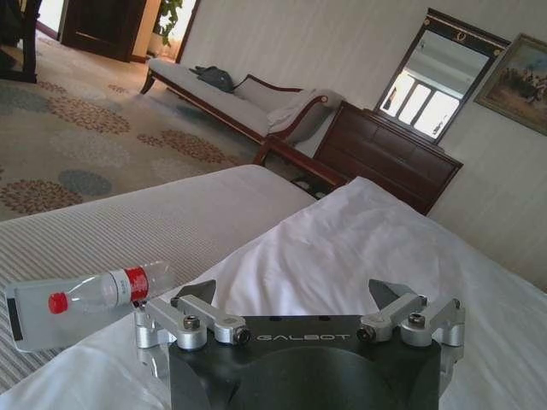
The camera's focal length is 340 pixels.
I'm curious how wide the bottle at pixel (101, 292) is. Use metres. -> My estimate is 0.059 m.
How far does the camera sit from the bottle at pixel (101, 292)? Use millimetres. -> About 569 mm from the camera.
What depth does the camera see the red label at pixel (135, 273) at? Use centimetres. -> Close to 61.2 cm.
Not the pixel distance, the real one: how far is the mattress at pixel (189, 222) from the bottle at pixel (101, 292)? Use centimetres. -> They're about 42.0 cm apart.
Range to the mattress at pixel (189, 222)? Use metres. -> About 0.973 m.
